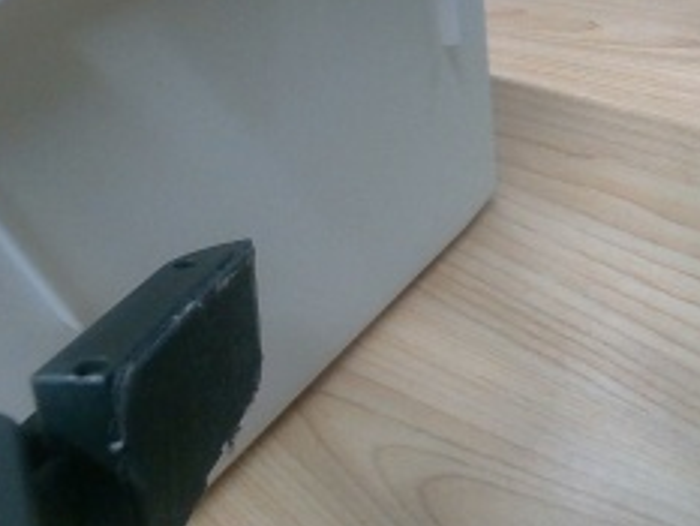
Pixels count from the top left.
Operator: How far away from the viewer does pixel <322, 263> sit? [millimeters] No need to be exact. Don't use digits.
Robot: One hundred sixty-two millimetres.
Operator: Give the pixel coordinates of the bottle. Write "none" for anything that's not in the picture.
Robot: none
Operator: Please compare pixel <614, 302> and the white plastic box @ <190, 115> and say which is nearer to the camera. Write "none" for anything that's not in the picture.
Robot: The white plastic box @ <190, 115>.
Operator: What's the depth to pixel <61, 61>? [millimeters] No need to be exact. Don't use digits.
Robot: One hundred one millimetres.
